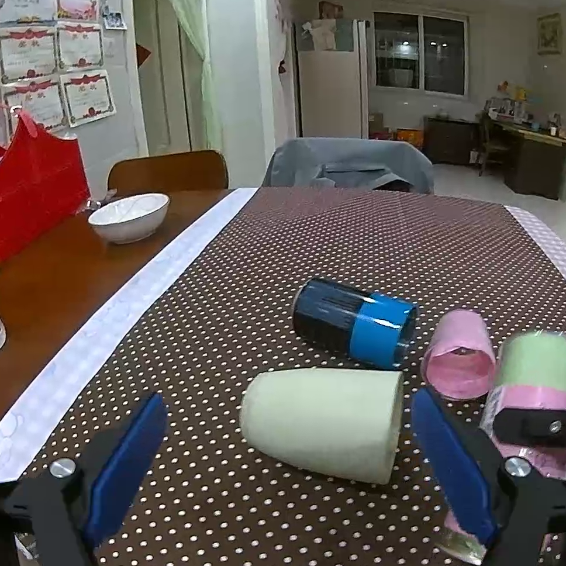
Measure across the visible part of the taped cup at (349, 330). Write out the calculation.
Real size ≈ 6.3 cm
Edges: (342, 356), (361, 290)
Size in the image = √((361 - 342)² + (356 - 290)²) = 69 px
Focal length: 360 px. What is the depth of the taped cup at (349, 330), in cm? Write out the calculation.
Distance = focal length · real size / size in the image = 360 · 6.3 / 69 = 32.9 cm
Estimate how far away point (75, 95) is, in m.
0.983
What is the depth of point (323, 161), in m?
1.032
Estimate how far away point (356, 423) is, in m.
0.202
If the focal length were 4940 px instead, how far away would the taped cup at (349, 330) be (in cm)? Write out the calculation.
Distance = focal length · real size / size in the image = 4940 · 6.3 / 69 = 451.0 cm
